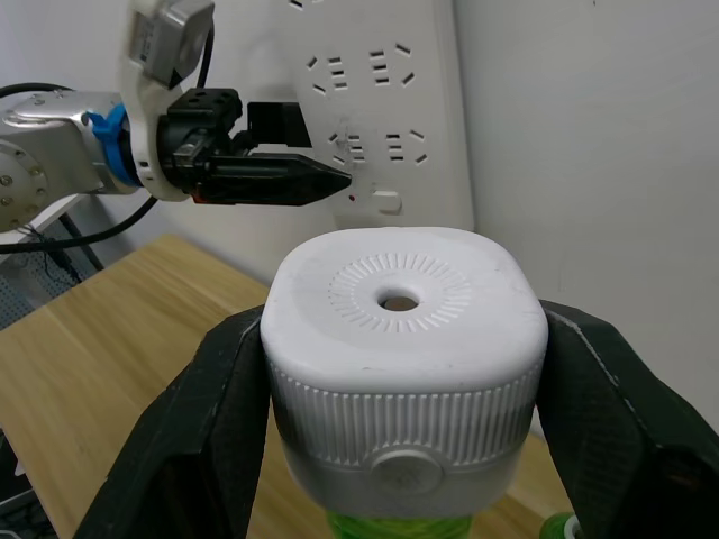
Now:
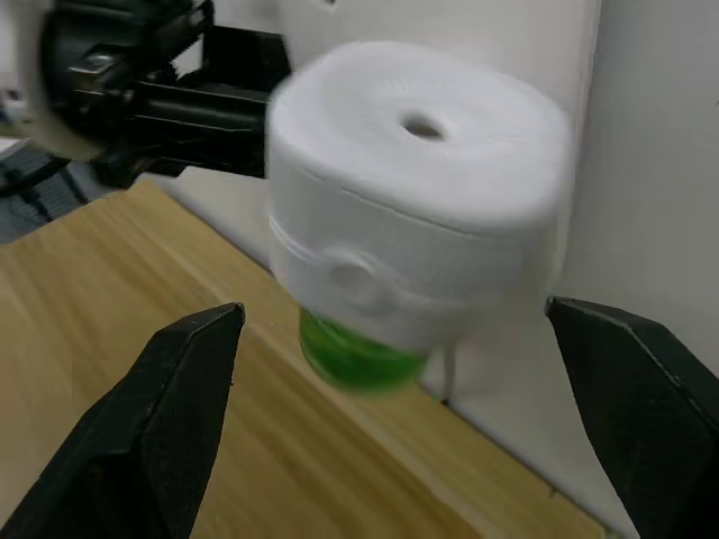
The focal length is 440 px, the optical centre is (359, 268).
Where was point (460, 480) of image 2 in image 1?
hidden
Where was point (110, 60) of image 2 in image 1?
[190, 135]
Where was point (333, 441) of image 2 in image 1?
hidden
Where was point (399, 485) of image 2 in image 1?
hidden
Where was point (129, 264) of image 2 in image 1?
[165, 301]
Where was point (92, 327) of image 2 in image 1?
[141, 352]
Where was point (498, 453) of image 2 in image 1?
hidden
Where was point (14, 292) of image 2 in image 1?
[71, 333]
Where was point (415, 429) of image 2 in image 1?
hidden
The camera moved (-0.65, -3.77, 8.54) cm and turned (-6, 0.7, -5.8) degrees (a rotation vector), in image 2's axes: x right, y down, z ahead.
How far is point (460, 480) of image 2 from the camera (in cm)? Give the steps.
Match in image 1: hidden, so can't triangulate
Estimated depth ≈ 30.3 cm
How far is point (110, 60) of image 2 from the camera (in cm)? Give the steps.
Match in image 1: (190, 135)
Lens distortion: small
With the camera's turn undone = (190, 135) rotated by (6, -0.7, 5.8) degrees = (194, 64)
Disparity in x = 194 − 110 = 84 px
Pixels from centre = 194 − 359 = -165 px
Depth = (focal length × move right − pixels from centre × move ahead) ÷ disparity = (440 × (-0.65) − (-165) × 8.54) ÷ 84 = (-286 − (-1409.1)) ÷ 84 = 1123.1 ÷ 84 = 13.4 cm
